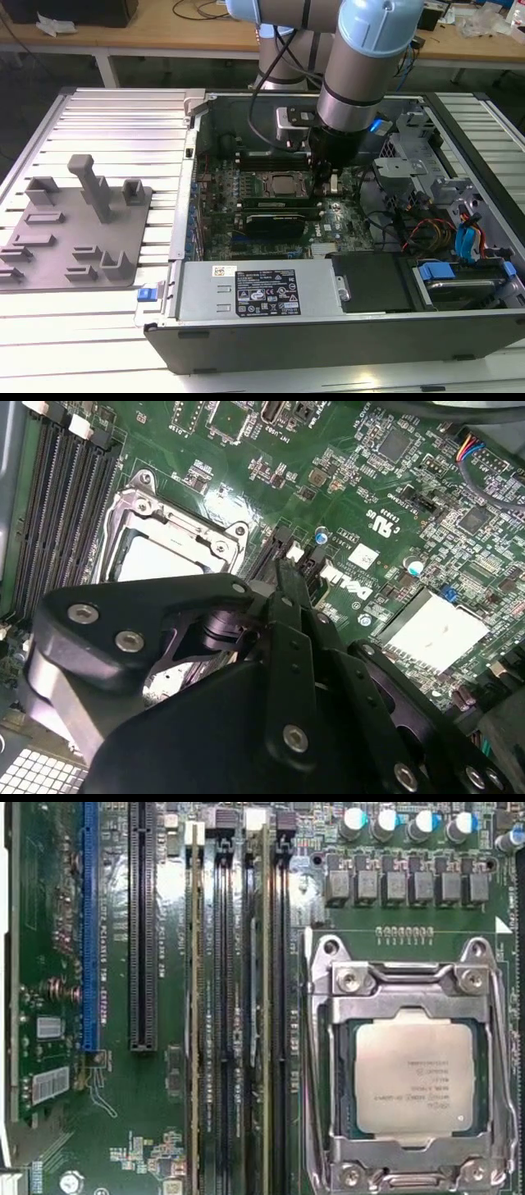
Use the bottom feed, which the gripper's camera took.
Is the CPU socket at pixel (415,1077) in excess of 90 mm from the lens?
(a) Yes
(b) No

a

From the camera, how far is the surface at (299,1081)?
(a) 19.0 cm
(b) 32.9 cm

a

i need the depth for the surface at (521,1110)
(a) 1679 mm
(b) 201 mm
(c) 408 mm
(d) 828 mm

b

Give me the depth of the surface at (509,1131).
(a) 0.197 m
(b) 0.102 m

a

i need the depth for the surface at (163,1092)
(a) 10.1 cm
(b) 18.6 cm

b

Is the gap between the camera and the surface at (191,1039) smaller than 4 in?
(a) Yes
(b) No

b

